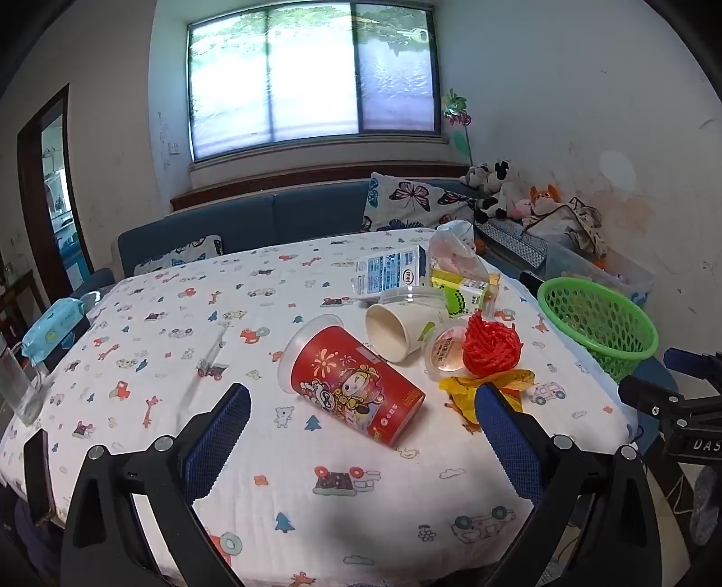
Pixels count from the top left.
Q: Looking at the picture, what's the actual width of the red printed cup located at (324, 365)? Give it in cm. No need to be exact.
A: 7 centimetres, roughly.
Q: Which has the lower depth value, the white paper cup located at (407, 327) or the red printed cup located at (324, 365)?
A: The red printed cup is nearer.
